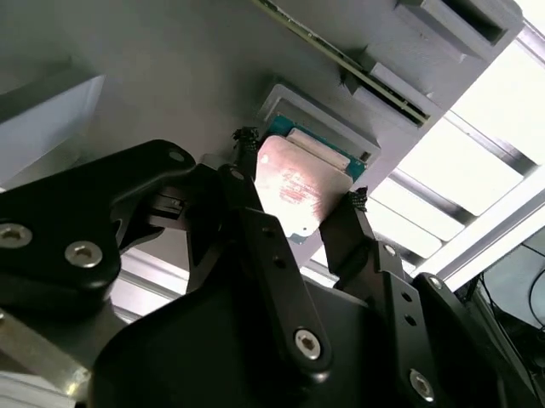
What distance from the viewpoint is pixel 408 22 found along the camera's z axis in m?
0.135

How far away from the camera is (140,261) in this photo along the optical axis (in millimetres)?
226

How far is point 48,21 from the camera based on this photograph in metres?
0.141

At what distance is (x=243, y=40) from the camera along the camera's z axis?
0.142m

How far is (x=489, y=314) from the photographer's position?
41.03 inches

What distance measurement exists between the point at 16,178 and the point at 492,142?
0.254m

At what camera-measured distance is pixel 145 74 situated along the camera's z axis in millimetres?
151

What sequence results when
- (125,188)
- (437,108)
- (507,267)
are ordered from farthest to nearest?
(507,267), (437,108), (125,188)

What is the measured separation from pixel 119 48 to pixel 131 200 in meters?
0.094

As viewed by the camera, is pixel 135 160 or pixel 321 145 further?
pixel 321 145

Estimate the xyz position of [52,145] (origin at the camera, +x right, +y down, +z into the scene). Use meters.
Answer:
(-0.094, -0.024, 0.144)

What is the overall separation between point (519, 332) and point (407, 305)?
5.869 feet

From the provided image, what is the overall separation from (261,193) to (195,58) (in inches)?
2.59

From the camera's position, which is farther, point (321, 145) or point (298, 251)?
point (298, 251)

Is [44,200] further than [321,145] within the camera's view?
No

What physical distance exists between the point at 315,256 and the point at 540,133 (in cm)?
13.5

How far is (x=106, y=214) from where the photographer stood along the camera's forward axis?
7.5 cm

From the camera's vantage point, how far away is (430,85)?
0.148 metres

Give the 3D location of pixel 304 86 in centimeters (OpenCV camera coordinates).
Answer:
(1.5, -5.2, 15.1)

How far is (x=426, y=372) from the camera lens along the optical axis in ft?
0.228

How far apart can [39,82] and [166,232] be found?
10.1 centimetres

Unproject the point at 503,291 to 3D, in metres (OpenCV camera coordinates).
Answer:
(0.836, 0.319, 1.200)

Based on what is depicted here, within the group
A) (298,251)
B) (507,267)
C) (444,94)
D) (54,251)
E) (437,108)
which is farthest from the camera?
(507,267)
